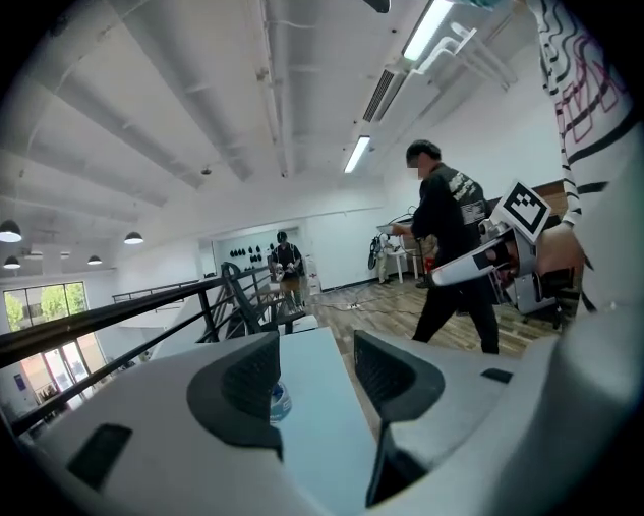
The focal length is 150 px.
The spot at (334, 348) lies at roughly forty-eight centimetres from the camera.
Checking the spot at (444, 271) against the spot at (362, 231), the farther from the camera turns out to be the spot at (362, 231).
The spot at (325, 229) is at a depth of four hundred forty-four centimetres.
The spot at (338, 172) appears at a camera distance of four hundred forty-eight centimetres.
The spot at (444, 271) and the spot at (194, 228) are five hundred seventy-one centimetres apart.
